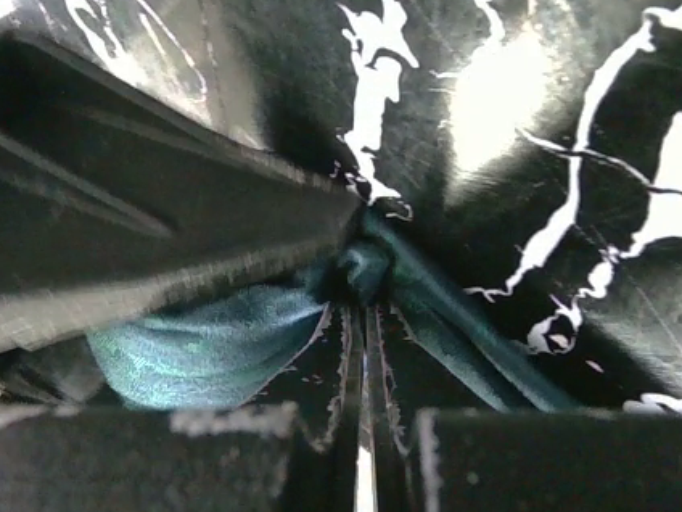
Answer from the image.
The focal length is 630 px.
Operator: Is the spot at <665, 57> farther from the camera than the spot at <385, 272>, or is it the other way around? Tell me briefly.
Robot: The spot at <385, 272>, I'd say.
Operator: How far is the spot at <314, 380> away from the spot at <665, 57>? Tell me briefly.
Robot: Looks like 61 mm.
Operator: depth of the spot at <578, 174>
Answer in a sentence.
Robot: The spot at <578, 174> sits about 79 mm away.
